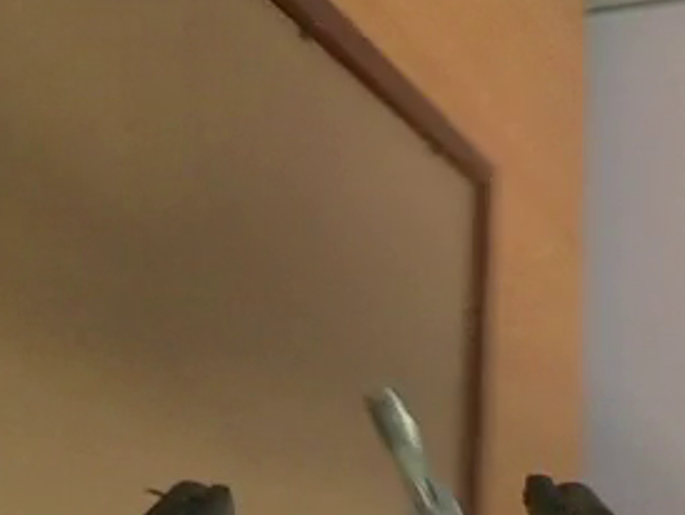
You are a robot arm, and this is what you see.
I'm checking: point x=31, y=371 further than 10 cm from the camera? Return a boolean.
true
Given point x=83, y=441 and point x=428, y=43, return the one closer to the camera.
point x=83, y=441
When you look at this picture and think about how far things are from the camera, which would you say is nearer, point x=406, y=128 or point x=273, y=393?
point x=273, y=393
